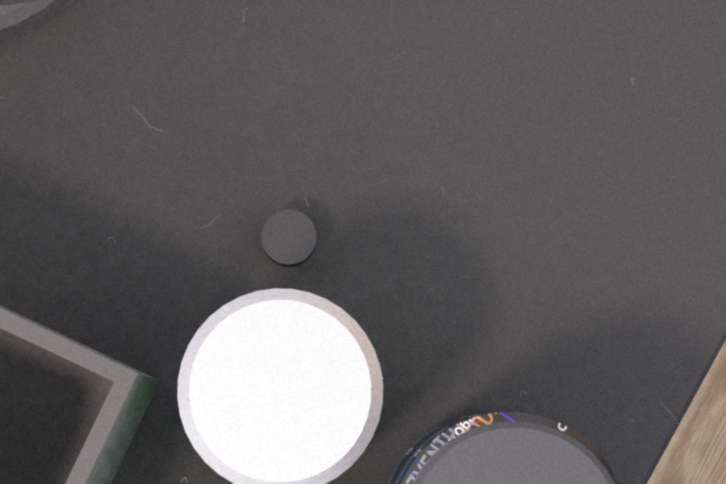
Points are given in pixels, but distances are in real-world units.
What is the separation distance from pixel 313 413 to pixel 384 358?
0.415 ft

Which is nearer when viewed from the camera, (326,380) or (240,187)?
(326,380)

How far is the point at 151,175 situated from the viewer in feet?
3.115

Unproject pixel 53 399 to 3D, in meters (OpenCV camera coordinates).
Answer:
(-0.113, 0.058, 0.940)

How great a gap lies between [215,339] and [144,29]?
0.569 feet

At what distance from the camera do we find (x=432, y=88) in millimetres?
954

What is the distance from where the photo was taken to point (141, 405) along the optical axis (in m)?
0.911

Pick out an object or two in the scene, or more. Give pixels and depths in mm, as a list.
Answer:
- cap (289,238): 930 mm

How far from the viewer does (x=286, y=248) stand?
0.929m

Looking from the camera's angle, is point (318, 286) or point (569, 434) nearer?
point (569, 434)

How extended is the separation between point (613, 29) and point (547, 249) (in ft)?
0.281

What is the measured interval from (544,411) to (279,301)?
0.159 meters

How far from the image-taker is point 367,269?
3.112 feet

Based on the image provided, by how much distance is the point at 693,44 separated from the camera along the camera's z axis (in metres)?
0.957

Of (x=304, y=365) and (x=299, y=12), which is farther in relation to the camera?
(x=299, y=12)

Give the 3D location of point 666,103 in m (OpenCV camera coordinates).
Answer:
(0.113, -0.051, 0.955)

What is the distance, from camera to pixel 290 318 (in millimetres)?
825

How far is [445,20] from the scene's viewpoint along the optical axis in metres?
0.956
